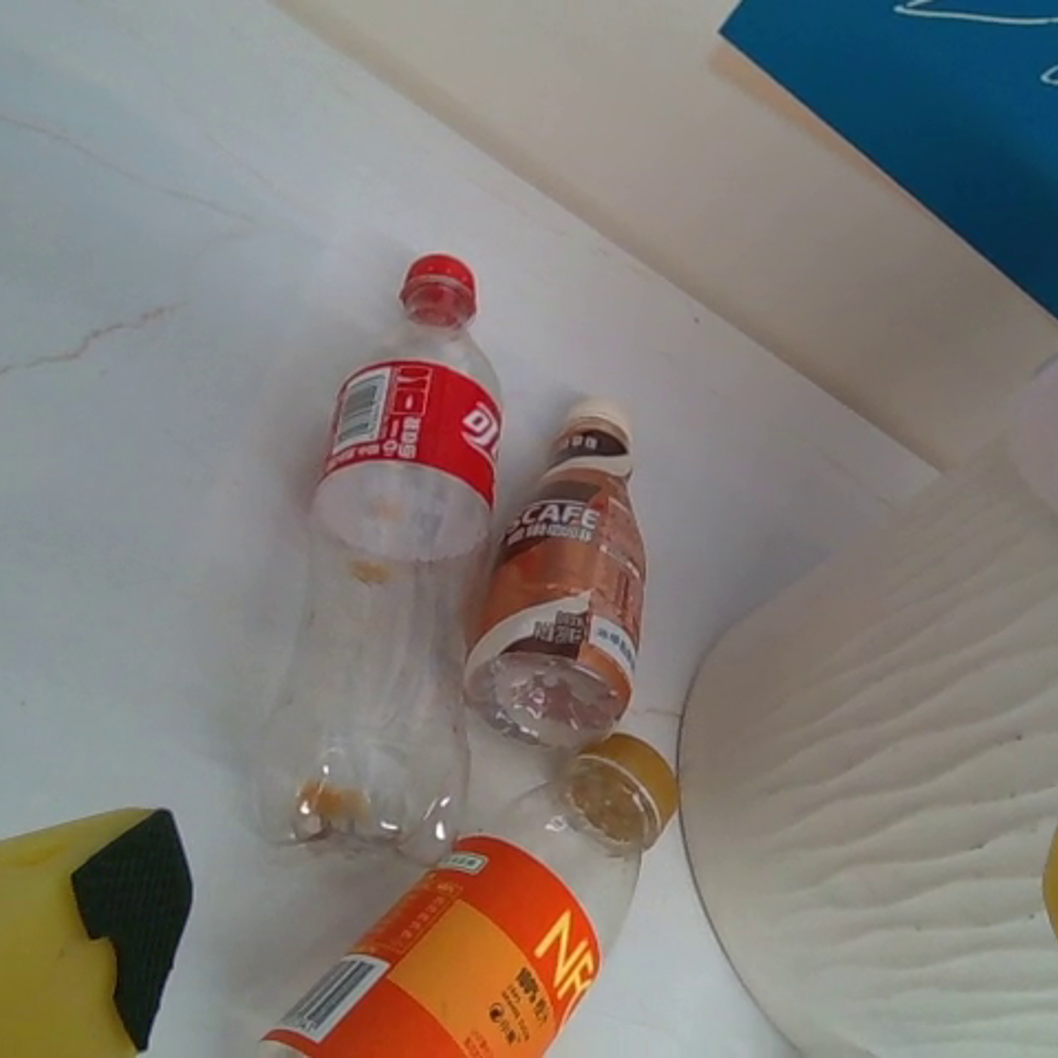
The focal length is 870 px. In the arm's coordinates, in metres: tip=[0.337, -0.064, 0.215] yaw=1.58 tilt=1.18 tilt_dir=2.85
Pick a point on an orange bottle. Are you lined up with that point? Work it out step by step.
Orange bottle: pixel (455, 959)
Going straight down, the gripper lands at: (183, 1029)
Gap right in the picture ≈ 0.049 m
Gap up in the picture ≈ 0.014 m
Picture right, in the arm's axes = (cos(yaw), sin(yaw)) = (cos(1.58), sin(1.58)) = (-0.009, 1.000)
Picture up, in the arm's axes = (-sin(yaw), cos(yaw)) = (-1.000, -0.009)
Move = gap right × picture right + gap up × picture up = 0.049 × (-0.009, 1.000) + 0.014 × (-1.000, -0.009) = (-0.014, 0.049) m
Goal = tip + move = (0.337, -0.064) + (-0.014, 0.049) = (0.323, -0.015) m
Length of the move = √((-0.014)² + 0.049²) = 0.051 m
Lined up (within 0.02 m)? 0.051 ≥ 0.02, so no
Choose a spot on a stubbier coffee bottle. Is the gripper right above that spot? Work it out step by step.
Stubbier coffee bottle: pixel (560, 596)
Going straight down, the gripper lands at: (183, 1029)
Gap right in the picture ≈ 0.075 m
Gap up in the picture ≈ 0.128 m
Picture right, in the arm's axes = (cos(yaw), sin(yaw)) = (cos(1.58), sin(1.58)) = (-0.009, 1.000)
Picture up, in the arm's axes = (-sin(yaw), cos(yaw)) = (-1.000, -0.009)
Move = gap right × picture right + gap up × picture up = 0.075 × (-0.009, 1.000) + 0.128 × (-1.000, -0.009) = (-0.129, 0.074) m
Goal = tip + move = (0.337, -0.064) + (-0.129, 0.074) = (0.208, 0.010) m
Length of the move = √((-0.129)² + 0.074²) = 0.149 m
Lined up (within 0.02 m)? 0.149 ≥ 0.02, so no
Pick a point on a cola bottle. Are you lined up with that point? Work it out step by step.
Cola bottle: pixel (400, 552)
Going straight down, the gripper lands at: (183, 1029)
Gap right in the picture ≈ 0.020 m
Gap up in the picture ≈ 0.131 m
Picture right, in the arm's axes = (cos(yaw), sin(yaw)) = (cos(1.58), sin(1.58)) = (-0.009, 1.000)
Picture up, in the arm's axes = (-sin(yaw), cos(yaw)) = (-1.000, -0.009)
Move = gap right × picture right + gap up × picture up = 0.020 × (-0.009, 1.000) + 0.131 × (-1.000, -0.009) = (-0.131, 0.019) m
Goal = tip + move = (0.337, -0.064) + (-0.131, 0.019) = (0.206, -0.045) m
Length of the move = √((-0.131)² + 0.019²) = 0.132 m
Lined up (within 0.02 m)? 0.132 ≥ 0.02, so no
